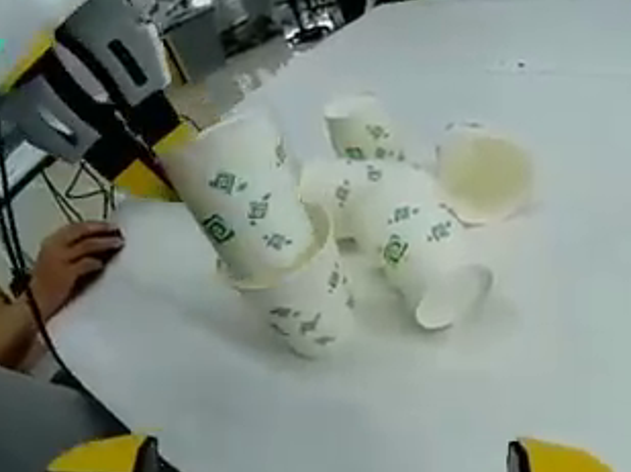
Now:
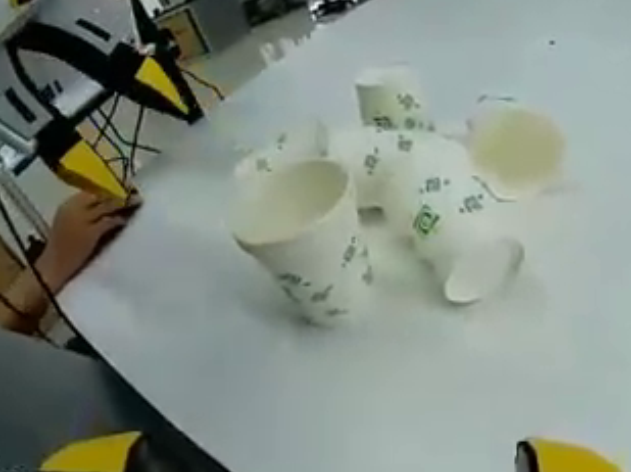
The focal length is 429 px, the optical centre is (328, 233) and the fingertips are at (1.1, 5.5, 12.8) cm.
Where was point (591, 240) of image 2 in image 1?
[561, 258]
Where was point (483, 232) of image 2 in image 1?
[451, 259]
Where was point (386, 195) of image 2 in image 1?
[358, 225]
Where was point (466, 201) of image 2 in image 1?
[434, 229]
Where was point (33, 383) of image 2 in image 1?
[22, 415]
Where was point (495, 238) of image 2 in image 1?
[463, 264]
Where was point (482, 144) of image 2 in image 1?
[450, 170]
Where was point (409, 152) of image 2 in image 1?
[378, 182]
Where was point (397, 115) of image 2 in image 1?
[367, 145]
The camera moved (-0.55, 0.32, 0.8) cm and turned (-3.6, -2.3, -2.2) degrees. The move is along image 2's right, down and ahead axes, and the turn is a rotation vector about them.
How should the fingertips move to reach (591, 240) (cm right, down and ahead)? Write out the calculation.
Same point in image 1: (561, 258)
Lens distortion: too large to triangulate
Depth ≈ 25.3 cm
Right of the camera ≈ 17.9 cm
Down from the camera ≈ 0.5 cm
From the fingertips = (right, down, depth) − fingertips = (17.9, 0.5, 25.3) − (1.1, 5.5, 12.8) = (16.8, -5.0, 12.5) cm
If I closed now, would that point be between the fingertips? no
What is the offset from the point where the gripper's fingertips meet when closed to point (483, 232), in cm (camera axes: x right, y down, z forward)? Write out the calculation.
Same point in image 1: (451, 259)
Lens distortion: too large to triangulate
Depth ≈ 22.7 cm
Right of the camera ≈ 8.6 cm
Down from the camera ≈ 0.0 cm
From the fingertips = (right, down, depth) − fingertips = (8.6, 0.0, 22.7) − (1.1, 5.5, 12.8) = (7.5, -5.5, 9.9) cm
If I closed now, would that point be between the fingertips? no
